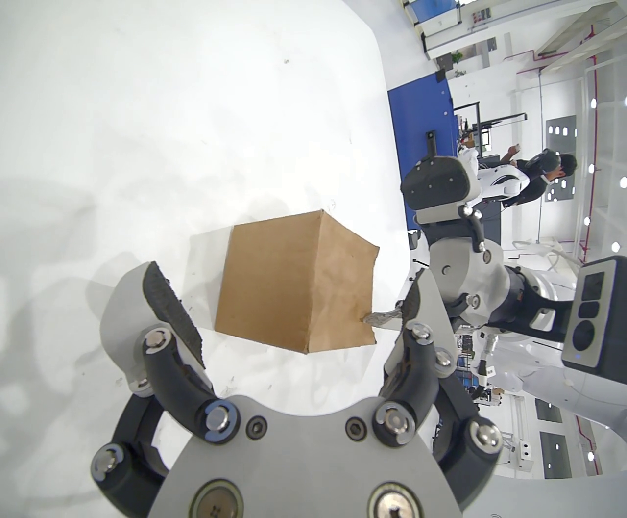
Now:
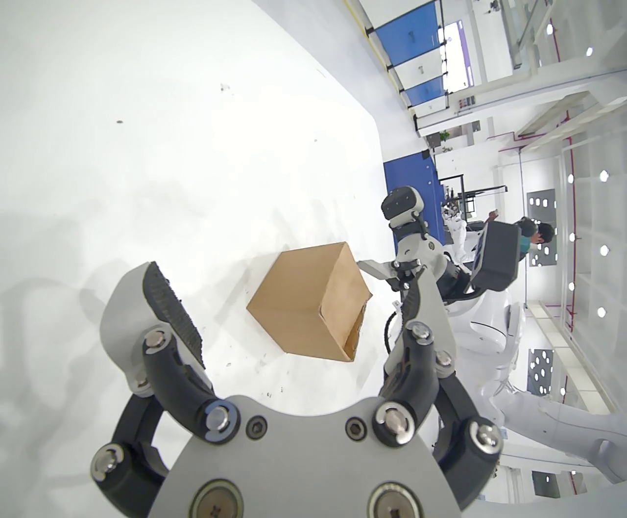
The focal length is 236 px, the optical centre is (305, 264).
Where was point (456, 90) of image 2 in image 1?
[469, 2]
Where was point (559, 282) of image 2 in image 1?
[574, 217]
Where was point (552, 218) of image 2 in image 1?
[571, 148]
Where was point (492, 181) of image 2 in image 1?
[509, 108]
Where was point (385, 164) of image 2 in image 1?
[389, 92]
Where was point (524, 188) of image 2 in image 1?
[544, 115]
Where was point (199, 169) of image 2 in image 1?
[59, 132]
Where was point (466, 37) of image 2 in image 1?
out of view
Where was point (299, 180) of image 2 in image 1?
[264, 125]
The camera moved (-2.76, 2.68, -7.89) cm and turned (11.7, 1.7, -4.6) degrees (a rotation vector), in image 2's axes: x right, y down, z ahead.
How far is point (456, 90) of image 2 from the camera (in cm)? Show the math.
In image 1: (469, 2)
Lens distortion: too large to triangulate
Depth by eye ≈ 476.7 cm
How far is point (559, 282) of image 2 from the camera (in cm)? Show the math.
In image 1: (574, 217)
Lens distortion: too large to triangulate
Depth by eye ≈ 495.1 cm
